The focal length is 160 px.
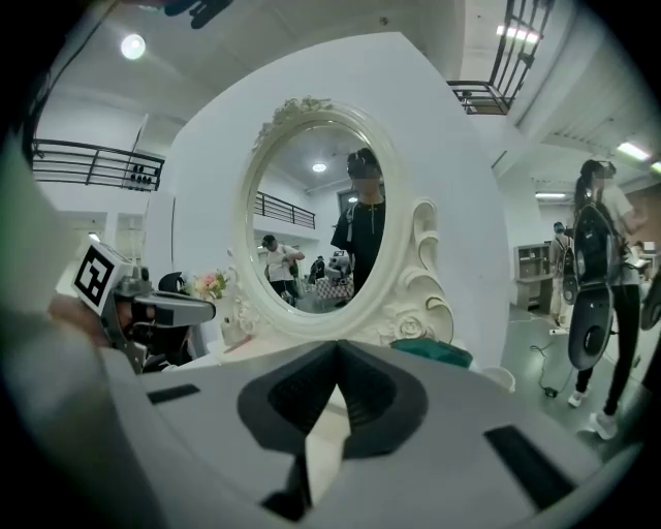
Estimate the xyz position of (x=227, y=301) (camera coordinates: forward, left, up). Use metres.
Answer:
(0.527, 0.412, -0.149)

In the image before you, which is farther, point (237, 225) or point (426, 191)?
point (237, 225)

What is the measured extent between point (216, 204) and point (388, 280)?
2.435ft

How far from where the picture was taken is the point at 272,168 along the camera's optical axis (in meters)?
0.46

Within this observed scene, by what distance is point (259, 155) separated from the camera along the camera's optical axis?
44.1 cm

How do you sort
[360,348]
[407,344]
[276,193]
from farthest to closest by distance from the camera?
[276,193] > [407,344] > [360,348]

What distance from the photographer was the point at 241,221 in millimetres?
486

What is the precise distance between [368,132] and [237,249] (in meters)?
0.52

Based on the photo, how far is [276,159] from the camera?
450mm

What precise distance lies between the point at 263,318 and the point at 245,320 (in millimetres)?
84

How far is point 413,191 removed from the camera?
0.26 m

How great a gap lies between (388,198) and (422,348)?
0.898 ft

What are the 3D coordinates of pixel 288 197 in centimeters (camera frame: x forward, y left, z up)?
(45.0, 14.0, 20.1)

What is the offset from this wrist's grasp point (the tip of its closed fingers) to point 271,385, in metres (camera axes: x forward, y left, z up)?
(-0.060, 0.016, 0.007)

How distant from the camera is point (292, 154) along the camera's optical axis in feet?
1.40

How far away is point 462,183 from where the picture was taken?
0.24 metres

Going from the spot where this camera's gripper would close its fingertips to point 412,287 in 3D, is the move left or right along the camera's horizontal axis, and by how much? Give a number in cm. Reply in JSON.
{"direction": "right", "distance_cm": 15.3}

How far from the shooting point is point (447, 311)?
0.24 m

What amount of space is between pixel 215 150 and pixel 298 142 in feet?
2.04

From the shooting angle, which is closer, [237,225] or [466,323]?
[466,323]

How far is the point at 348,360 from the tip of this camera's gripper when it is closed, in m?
0.03

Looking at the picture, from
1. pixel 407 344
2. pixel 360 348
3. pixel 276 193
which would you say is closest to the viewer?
pixel 360 348

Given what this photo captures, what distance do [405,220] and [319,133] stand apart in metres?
0.36

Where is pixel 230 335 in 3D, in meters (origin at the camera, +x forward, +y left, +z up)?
(0.437, 0.344, -0.242)

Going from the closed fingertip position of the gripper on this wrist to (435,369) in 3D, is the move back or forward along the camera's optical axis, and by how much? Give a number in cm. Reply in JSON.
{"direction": "back", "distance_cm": 5.4}

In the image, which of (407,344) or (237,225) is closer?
(407,344)

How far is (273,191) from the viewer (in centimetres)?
46.9
